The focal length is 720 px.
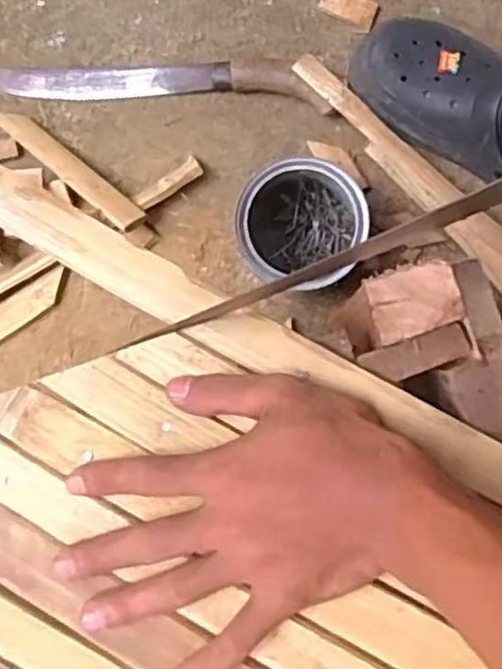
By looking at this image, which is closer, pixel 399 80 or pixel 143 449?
pixel 143 449

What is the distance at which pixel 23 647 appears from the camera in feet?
1.35

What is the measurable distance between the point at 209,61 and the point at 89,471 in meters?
0.45

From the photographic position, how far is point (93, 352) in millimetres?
708

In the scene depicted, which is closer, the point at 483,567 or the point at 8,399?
the point at 483,567

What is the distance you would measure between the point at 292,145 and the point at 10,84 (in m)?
0.29

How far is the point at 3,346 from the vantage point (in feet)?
2.32

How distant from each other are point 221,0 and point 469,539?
0.59m

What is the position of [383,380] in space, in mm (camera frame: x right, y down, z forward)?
(73, 23, 406)

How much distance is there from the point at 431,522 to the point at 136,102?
0.53m

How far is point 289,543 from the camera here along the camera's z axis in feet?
1.22

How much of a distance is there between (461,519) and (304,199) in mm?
416

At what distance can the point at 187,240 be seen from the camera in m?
0.70

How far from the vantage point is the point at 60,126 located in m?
0.71

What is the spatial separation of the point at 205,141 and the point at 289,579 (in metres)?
0.44

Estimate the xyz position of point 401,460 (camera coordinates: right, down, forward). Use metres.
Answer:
(0.071, 0.055, 0.350)

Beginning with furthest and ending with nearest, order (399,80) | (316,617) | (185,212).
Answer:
(185,212) > (399,80) > (316,617)

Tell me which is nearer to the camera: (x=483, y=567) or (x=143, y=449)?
(x=483, y=567)

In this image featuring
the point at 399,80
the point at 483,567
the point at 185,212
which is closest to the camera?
the point at 483,567

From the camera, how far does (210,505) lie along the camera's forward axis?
38.3 centimetres

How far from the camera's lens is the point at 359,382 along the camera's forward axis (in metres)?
0.40

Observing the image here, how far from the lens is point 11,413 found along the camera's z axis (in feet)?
1.36

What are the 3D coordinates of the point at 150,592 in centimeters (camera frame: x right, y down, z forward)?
(-4.7, 12.0, 39.2)
